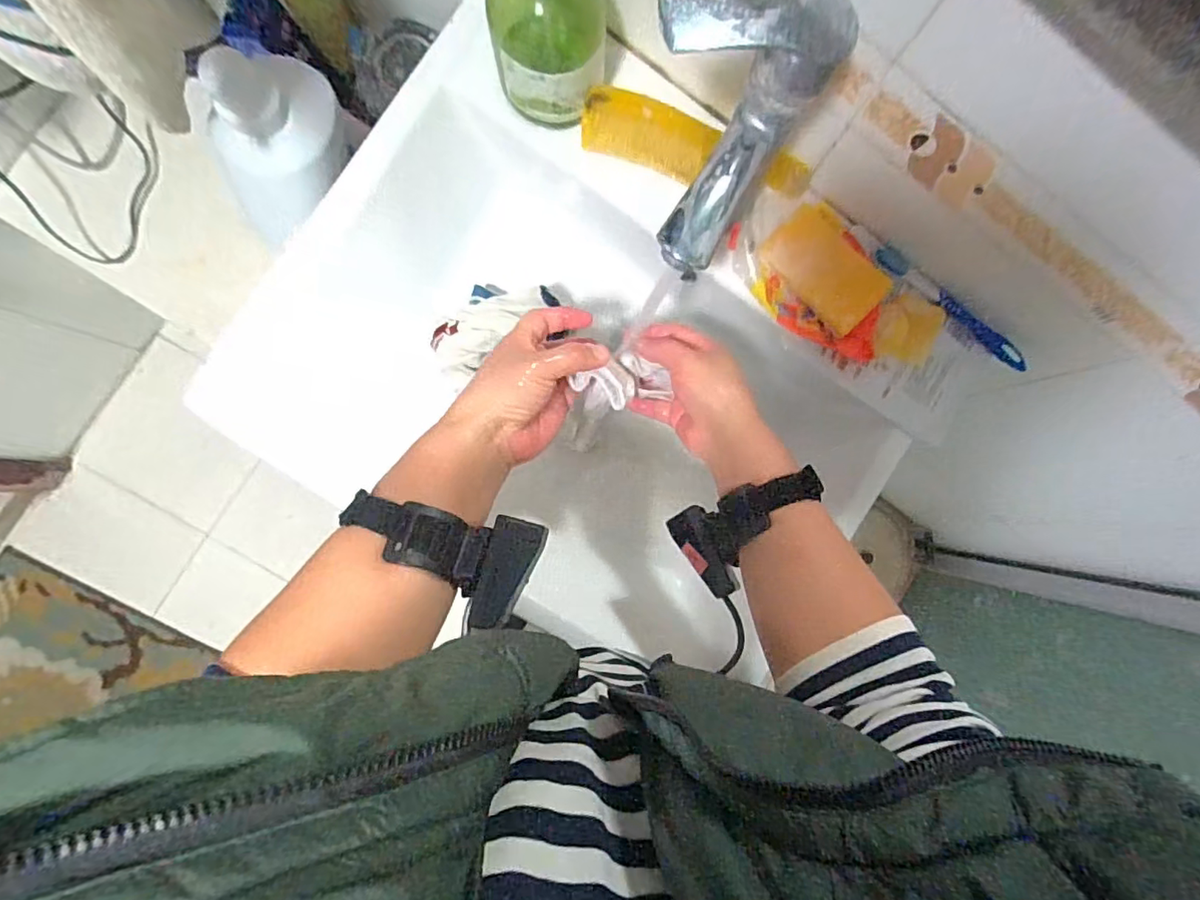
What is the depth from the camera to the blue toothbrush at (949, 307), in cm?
50.1
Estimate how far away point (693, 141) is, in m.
0.460
